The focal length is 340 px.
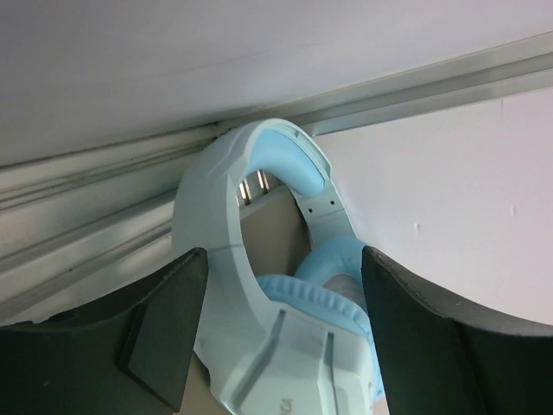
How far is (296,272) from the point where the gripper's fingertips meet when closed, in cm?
15.3

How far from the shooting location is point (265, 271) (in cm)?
25.9

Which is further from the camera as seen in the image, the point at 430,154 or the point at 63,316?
the point at 430,154

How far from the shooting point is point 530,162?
9.21 inches

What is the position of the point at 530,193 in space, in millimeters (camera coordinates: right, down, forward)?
(179, -11, 240)

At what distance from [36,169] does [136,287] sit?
0.11m

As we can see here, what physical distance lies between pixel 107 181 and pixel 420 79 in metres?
0.21

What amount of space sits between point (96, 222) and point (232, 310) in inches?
3.53

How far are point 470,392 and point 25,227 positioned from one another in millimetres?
175

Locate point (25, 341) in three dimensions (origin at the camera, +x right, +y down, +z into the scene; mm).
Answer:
(-36, 19, 47)

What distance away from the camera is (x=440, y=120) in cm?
25.0

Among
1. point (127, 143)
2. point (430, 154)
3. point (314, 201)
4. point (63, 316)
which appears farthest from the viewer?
point (314, 201)

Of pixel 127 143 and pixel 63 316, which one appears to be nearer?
pixel 63 316

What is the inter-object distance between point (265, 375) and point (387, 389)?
0.06 meters

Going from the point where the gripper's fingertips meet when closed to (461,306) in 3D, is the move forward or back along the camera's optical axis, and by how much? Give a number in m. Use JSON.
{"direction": "back", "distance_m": 0.070}

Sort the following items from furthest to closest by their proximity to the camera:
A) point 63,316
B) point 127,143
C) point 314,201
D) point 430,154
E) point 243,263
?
1. point 314,201
2. point 430,154
3. point 127,143
4. point 243,263
5. point 63,316

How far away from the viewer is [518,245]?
25.5 cm

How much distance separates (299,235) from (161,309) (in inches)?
8.76

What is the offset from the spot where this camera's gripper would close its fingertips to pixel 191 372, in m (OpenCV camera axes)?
(-0.050, 0.071, 0.035)

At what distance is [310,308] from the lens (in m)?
0.15

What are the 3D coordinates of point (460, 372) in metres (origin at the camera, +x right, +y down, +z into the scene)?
(0.034, 0.031, 0.063)

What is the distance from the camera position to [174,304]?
103mm

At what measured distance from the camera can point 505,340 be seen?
5.0cm

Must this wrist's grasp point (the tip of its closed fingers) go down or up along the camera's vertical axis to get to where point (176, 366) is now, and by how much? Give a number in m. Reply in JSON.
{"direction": "down", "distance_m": 0.031}

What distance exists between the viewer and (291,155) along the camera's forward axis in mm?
224

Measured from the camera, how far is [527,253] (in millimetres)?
254

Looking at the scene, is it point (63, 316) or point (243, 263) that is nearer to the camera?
point (63, 316)
